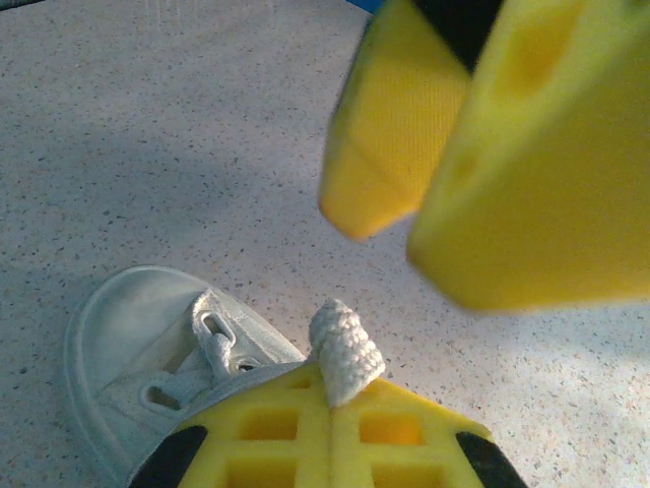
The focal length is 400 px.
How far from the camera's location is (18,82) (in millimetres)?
324

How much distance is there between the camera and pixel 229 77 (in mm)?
399

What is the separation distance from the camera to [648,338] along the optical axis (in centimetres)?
32.5

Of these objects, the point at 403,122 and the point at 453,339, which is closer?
the point at 403,122

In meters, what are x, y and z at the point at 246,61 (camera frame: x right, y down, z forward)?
(-0.085, -0.196, 0.425)

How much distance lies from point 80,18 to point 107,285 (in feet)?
1.162

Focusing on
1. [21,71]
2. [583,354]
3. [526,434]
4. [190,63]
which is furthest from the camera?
[190,63]

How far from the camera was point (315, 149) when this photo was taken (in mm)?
365

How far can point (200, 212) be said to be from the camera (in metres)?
0.290

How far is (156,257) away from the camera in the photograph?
26.0 centimetres

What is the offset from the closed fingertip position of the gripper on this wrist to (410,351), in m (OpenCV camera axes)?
(0.056, 0.038, 0.172)

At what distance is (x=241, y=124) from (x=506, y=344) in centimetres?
28.7

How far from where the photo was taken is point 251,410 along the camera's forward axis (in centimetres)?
7.0

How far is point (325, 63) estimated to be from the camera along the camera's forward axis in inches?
18.24

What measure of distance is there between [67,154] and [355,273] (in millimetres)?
233

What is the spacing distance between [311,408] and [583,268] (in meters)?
0.049

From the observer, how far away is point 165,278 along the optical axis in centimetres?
19.9

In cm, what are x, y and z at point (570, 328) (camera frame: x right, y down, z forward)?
(19.5, 6.8, 31.1)

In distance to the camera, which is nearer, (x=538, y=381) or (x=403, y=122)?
(x=403, y=122)

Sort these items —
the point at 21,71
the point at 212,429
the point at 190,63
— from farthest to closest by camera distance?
the point at 190,63 → the point at 21,71 → the point at 212,429

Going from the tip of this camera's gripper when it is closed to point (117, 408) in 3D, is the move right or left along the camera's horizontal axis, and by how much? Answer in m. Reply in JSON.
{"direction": "left", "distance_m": 0.088}

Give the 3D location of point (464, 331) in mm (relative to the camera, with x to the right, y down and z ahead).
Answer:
(101, 64, 285)

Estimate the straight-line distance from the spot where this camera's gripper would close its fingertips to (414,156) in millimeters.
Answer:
64

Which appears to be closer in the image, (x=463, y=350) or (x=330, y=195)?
(x=330, y=195)

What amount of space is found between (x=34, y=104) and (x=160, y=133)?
99 mm

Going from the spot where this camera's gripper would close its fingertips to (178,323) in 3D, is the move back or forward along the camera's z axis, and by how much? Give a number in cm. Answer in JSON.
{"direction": "forward", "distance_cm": 9.3}

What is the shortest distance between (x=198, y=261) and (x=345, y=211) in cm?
18.5
